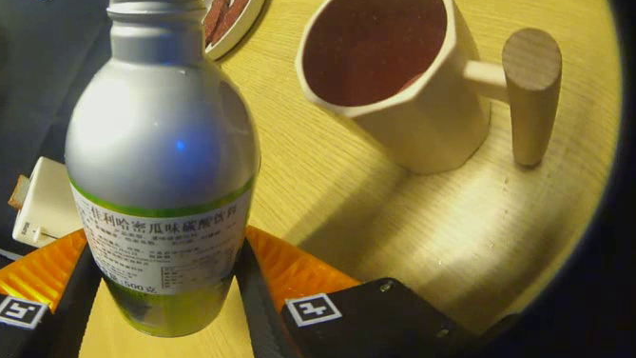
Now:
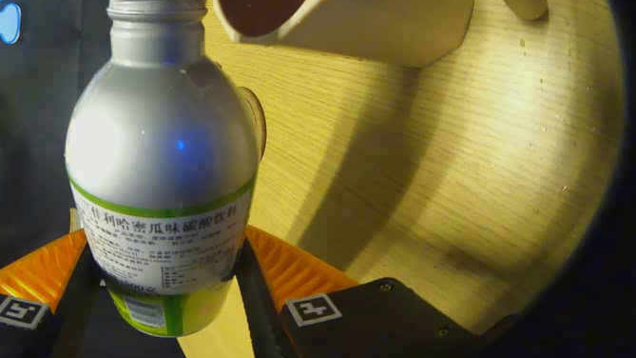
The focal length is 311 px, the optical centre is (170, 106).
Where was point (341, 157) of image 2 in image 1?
[316, 223]
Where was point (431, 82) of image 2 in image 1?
[422, 188]
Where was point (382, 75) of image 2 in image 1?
[383, 170]
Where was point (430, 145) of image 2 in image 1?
[398, 236]
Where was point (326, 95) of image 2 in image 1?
[327, 169]
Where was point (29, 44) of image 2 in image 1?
[57, 6]
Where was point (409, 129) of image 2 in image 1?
[386, 219]
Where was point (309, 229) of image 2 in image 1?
hidden
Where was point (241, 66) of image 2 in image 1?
[256, 111]
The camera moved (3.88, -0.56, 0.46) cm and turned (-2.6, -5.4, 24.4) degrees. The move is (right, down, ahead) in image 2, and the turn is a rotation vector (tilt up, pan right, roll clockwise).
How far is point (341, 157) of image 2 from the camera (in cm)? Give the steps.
Match in image 1: (316, 223)
Lens distortion: too large to triangulate
Depth ≈ 17.6 cm
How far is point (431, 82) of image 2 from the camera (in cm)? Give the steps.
Match in image 1: (422, 188)
Lens distortion: too large to triangulate
Depth ≈ 11.5 cm
